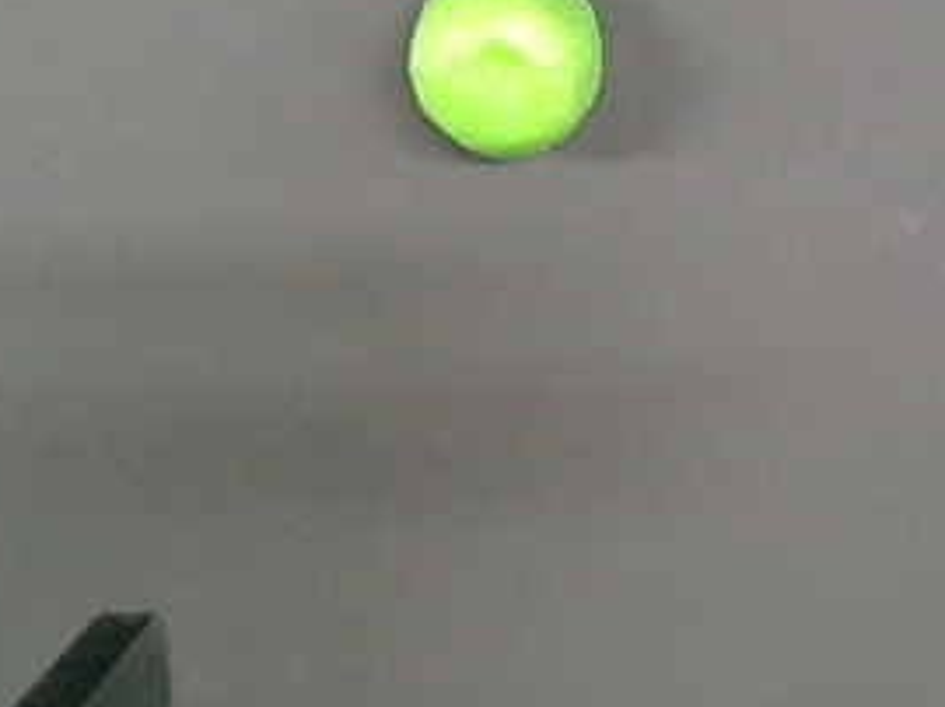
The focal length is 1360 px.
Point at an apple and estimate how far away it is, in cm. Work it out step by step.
Position in the image: (502, 57)
Edges: (407, 59), (603, 59)
Size in the image = 603 - 407 = 196 px
Actual size ~ 7.3 cm
Depth = focal length * actual size / size in the image = 1360 * 7.3 / 196 = 50.7 cm
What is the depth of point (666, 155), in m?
0.57
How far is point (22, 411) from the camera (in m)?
0.60
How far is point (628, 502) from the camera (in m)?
0.60
